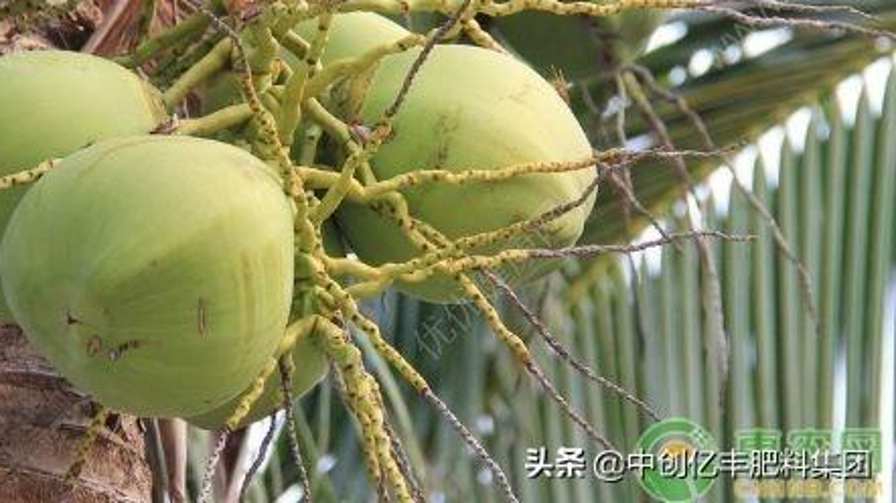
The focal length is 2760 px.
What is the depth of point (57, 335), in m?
1.84
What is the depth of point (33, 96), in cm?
195.0
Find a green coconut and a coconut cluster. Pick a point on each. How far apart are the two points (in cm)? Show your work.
Green coconut: pixel (153, 272), depth ≈ 178.6 cm
Coconut cluster: pixel (201, 213), depth ≈ 178.8 cm
Difference in the image plane ≈ 4.9 cm
Depth difference = 178.8 − 178.6 = 0.2 cm
Total distance = √(difference in the image plane² + depth difference²) = √(4.9² + 0.2²) = 4.9 cm
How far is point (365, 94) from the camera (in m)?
2.07
